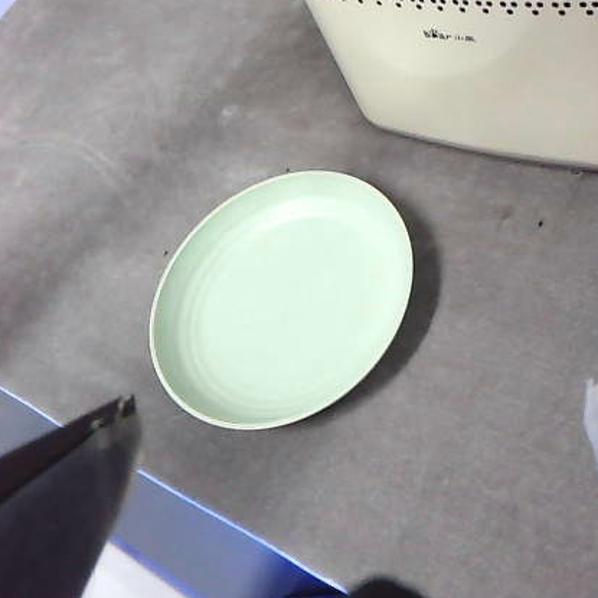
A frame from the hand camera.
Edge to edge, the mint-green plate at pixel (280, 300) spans 20 cm.
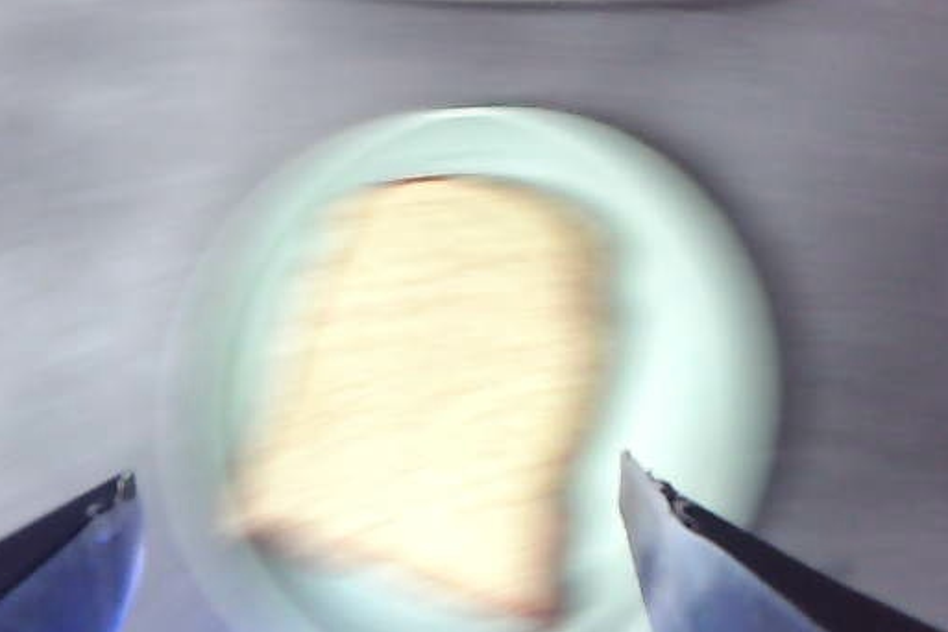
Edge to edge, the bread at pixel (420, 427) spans 11 cm.
